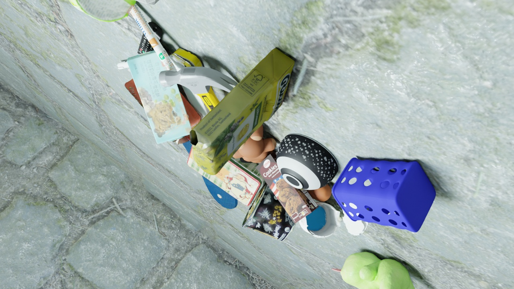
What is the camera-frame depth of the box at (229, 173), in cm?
94.0
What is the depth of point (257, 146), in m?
0.732
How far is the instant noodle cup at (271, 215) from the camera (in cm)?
94.9
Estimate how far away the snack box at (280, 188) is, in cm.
75.7
